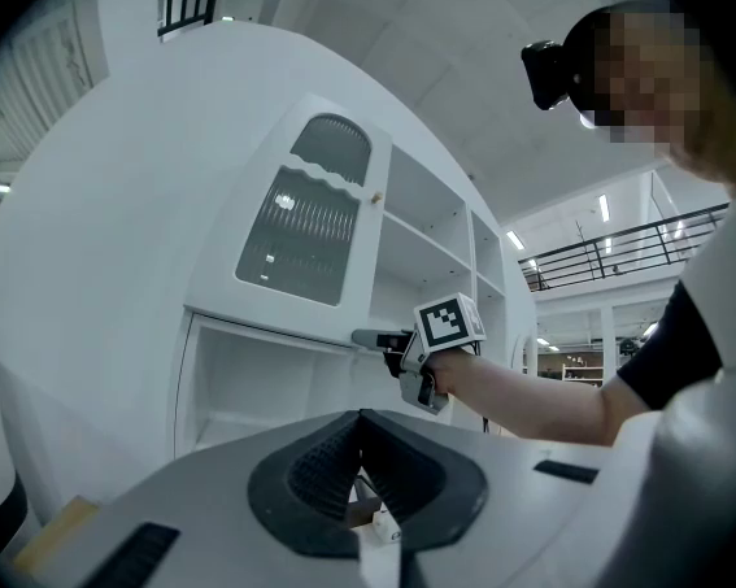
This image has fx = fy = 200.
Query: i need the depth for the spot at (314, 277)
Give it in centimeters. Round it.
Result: About 33 cm from the camera.
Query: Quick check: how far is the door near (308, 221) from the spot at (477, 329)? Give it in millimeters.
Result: It comes to 327 mm.
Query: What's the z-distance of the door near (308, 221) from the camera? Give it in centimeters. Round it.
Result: Its depth is about 34 cm.
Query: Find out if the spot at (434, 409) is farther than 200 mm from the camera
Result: Yes
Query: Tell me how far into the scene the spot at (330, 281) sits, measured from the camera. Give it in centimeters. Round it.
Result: About 34 cm.
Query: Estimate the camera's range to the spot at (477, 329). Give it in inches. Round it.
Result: Estimated at 9 in.
